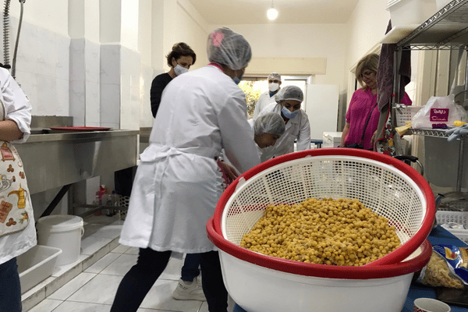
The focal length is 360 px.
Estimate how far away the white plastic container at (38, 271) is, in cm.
203.9
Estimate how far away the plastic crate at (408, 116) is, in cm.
158.2
